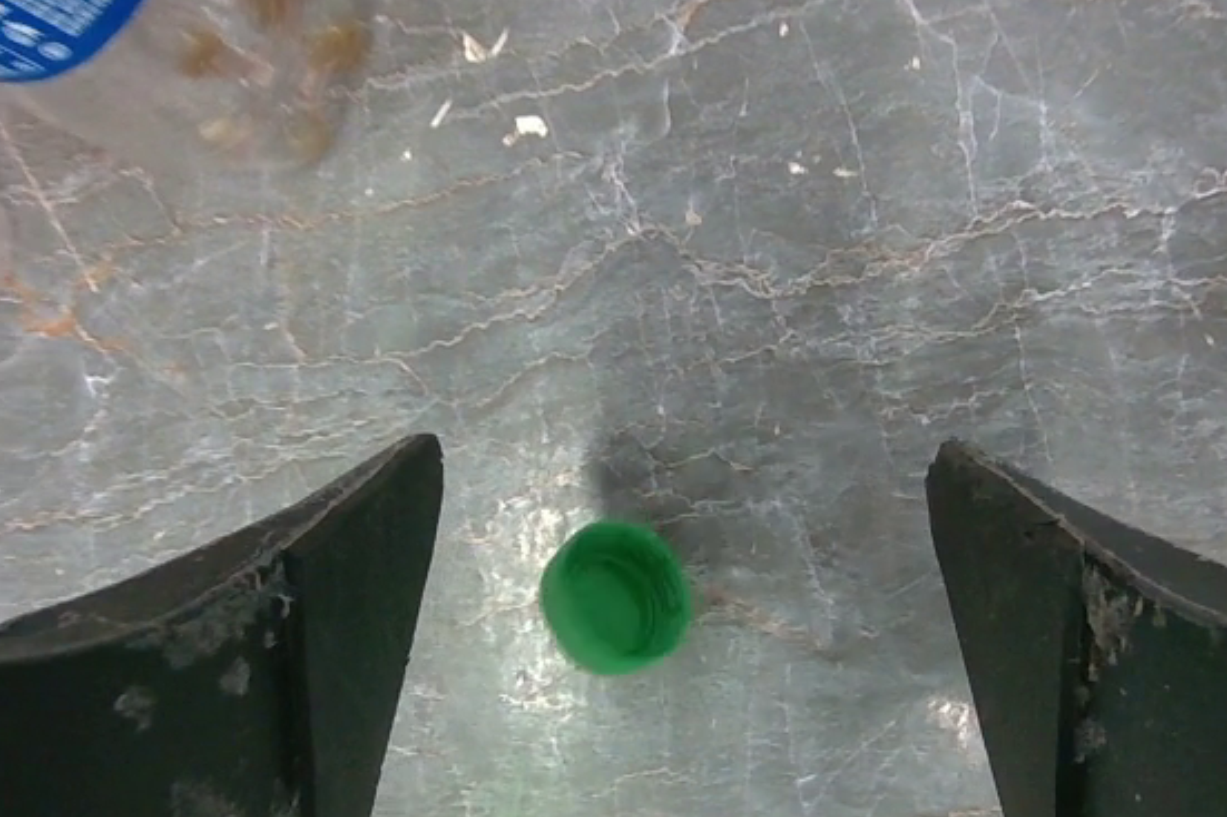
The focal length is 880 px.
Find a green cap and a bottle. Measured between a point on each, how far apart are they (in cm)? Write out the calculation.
Green cap: pixel (617, 604), depth ≈ 17.5 cm
Bottle: pixel (168, 21), depth ≈ 15.8 cm
Gap in the image plane ≈ 13.8 cm
Depth gap = 17.5 - 15.8 = 1.7 cm
Straight-line distance = √(gap in the image plane² + depth gap²) = √(13.8² + 1.7²) = 13.9 cm
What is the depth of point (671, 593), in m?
0.18
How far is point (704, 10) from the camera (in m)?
0.20
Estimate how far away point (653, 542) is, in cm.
18.1
